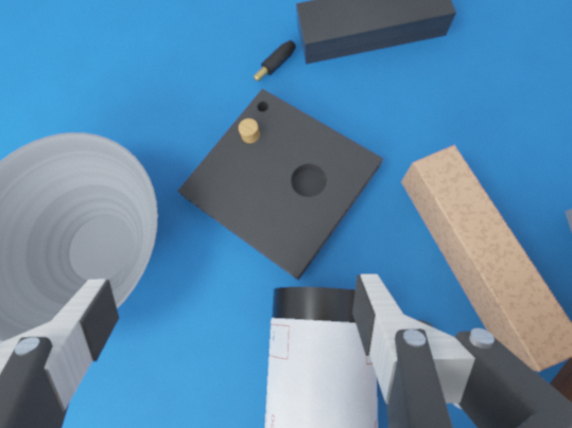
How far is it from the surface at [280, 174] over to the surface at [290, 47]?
Approximately 10.1 cm.
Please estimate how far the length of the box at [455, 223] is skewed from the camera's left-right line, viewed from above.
Approximately 67°.
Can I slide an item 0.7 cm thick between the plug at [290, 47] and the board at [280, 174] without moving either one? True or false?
True.
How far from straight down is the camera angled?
Approximately 17°.
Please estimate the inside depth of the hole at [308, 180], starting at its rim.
Approximately 1.0 cm.
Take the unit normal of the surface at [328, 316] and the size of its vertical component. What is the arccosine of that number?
Approximately 5°.
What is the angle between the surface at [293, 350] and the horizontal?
Approximately 30°.
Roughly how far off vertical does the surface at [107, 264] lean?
Approximately 90°.
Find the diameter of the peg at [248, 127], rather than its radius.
Approximately 1.2 cm.
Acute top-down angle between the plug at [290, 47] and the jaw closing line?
Approximately 45°.
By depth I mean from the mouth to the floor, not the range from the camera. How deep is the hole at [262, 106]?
Approximately 1.1 cm.
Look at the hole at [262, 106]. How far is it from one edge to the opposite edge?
Approximately 0.8 cm.
